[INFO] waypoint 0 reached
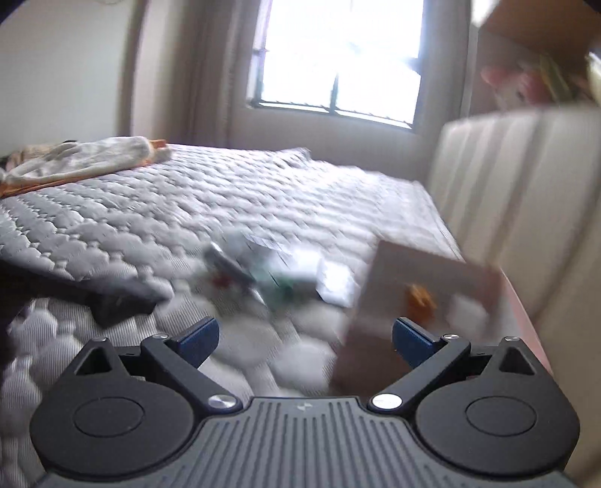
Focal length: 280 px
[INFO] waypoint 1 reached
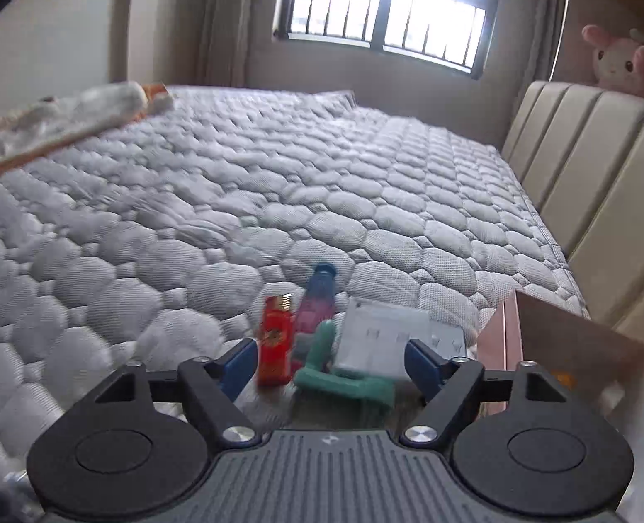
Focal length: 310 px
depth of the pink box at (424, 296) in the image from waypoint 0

The depth is 31.3 centimetres.

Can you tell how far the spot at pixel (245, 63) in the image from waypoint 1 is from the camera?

187.7 centimetres, roughly.

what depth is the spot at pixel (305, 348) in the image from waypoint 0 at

Depth: 26.7 centimetres.

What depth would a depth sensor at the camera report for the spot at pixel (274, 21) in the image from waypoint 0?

Its depth is about 184.0 centimetres.

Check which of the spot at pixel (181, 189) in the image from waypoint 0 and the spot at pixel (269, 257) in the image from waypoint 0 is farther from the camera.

The more distant is the spot at pixel (181, 189) in the image from waypoint 0.

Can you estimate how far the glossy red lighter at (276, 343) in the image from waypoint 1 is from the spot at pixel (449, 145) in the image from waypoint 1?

My estimate is 84.8 centimetres.

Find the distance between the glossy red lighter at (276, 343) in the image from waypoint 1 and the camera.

Looks like 22.2 centimetres.

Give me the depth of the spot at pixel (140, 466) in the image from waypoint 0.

3.2 centimetres, roughly.

